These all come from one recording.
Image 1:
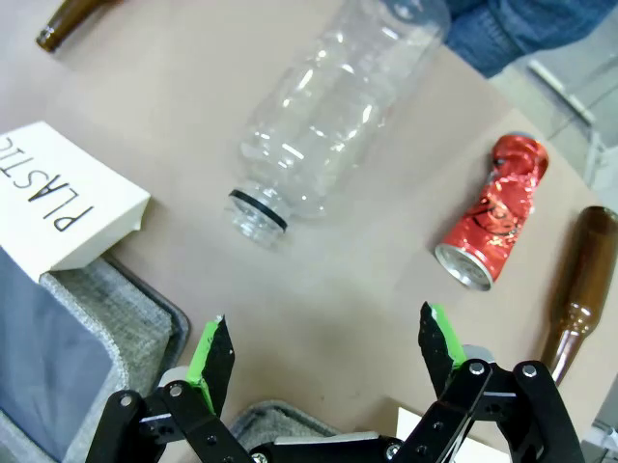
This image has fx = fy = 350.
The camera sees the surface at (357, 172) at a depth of 25.7 centimeters.
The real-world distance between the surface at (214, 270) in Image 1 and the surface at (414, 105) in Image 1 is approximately 20.7 centimeters.
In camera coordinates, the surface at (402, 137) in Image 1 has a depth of 26.2 centimeters.
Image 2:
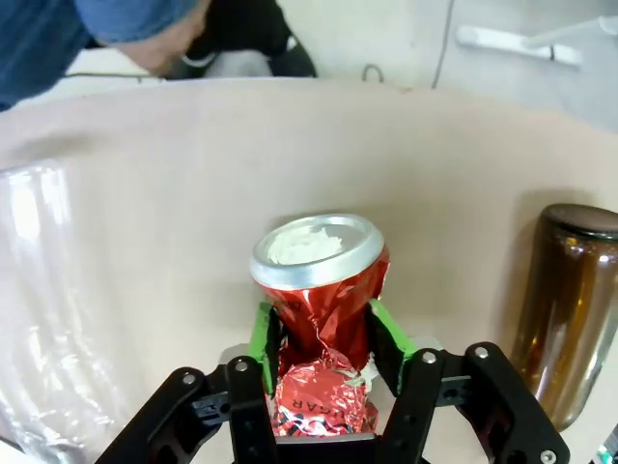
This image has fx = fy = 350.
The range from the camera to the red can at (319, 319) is 12.6 centimeters.
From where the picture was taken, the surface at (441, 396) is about 10.0 centimeters away.
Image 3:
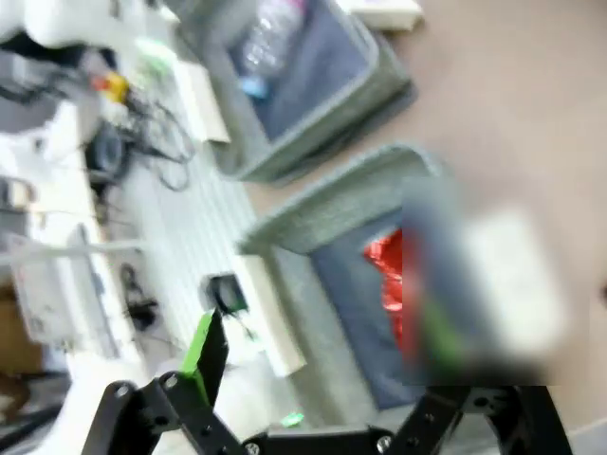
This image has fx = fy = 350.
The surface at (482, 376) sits 8.7 centimeters from the camera.
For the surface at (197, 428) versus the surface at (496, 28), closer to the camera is the surface at (197, 428).
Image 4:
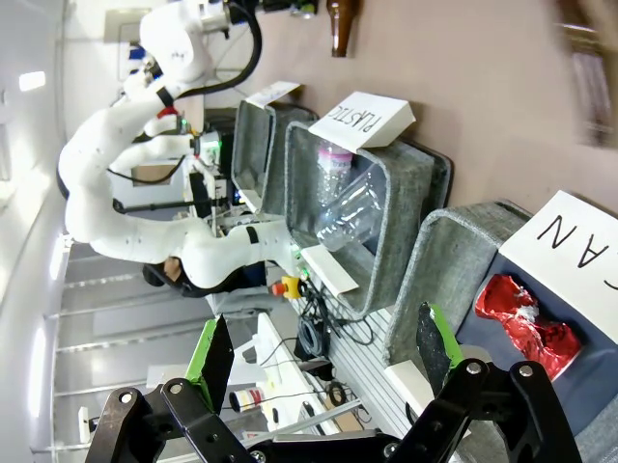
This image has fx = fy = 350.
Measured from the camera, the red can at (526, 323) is 24.9 centimeters away.
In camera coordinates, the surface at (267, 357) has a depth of 124.4 centimeters.
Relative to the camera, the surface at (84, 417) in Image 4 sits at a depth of 59.3 centimeters.
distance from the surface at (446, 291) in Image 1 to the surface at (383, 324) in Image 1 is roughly 5.4 centimeters
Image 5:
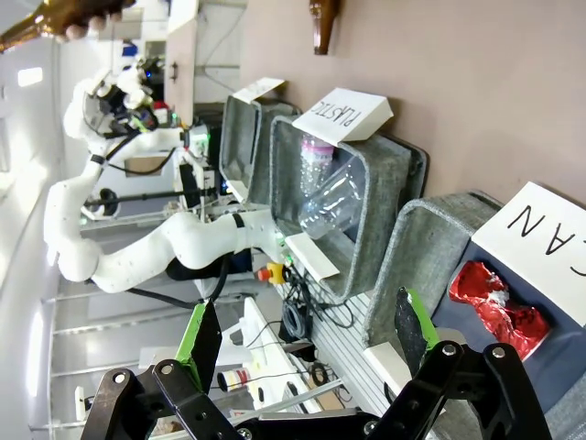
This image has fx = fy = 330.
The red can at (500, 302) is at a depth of 25.5 centimeters.
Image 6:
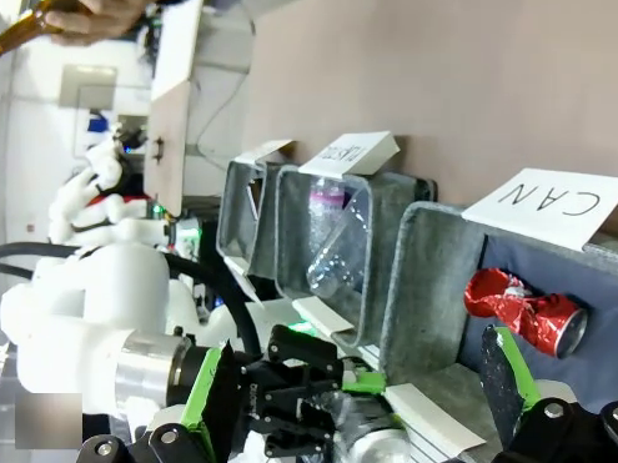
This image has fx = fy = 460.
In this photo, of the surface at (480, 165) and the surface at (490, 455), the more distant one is the surface at (480, 165).
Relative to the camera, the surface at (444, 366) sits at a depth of 49.9 centimeters.
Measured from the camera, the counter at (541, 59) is 40.2 centimeters away.
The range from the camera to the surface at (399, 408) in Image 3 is 35.3 centimeters.
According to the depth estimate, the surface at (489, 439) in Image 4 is 31.4 centimeters from the camera.
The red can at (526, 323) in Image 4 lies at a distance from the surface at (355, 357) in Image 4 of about 65.2 centimeters.
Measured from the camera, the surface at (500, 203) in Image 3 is 30.6 centimeters away.
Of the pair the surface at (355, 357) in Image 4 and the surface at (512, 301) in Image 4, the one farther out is the surface at (355, 357) in Image 4.
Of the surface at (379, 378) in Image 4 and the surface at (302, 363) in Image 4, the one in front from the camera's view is the surface at (379, 378) in Image 4.
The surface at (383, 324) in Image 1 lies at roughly 24.0 centimeters from the camera.
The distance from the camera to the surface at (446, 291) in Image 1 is 24.4 centimeters.
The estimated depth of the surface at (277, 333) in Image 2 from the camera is 13.9 centimeters.
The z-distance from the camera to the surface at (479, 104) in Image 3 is 30.7 centimeters.
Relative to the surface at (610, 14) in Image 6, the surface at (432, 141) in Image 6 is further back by 22.7 centimeters.
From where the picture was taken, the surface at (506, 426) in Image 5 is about 6.3 centimeters away.
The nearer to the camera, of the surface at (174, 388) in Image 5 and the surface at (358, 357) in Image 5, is the surface at (174, 388) in Image 5.
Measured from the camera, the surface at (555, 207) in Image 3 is 26.8 centimeters away.
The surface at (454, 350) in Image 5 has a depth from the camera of 9.2 centimeters.
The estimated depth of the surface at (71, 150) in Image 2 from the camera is 16.6 centimeters.
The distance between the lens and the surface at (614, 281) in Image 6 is 32.4 centimeters.
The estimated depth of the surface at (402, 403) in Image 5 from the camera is 7.3 centimeters.
